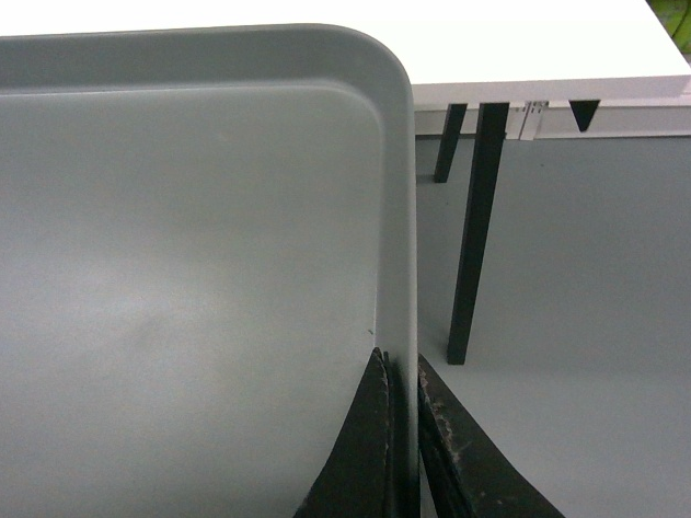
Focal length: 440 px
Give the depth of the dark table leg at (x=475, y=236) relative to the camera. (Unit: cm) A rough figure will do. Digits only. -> 76
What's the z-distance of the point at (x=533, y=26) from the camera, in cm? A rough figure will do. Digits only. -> 41
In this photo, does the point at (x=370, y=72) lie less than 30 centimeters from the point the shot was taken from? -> yep
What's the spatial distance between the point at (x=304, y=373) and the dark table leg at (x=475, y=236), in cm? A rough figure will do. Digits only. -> 70
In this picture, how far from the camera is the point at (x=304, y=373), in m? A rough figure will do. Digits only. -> 0.10
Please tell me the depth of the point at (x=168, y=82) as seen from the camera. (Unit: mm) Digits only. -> 155
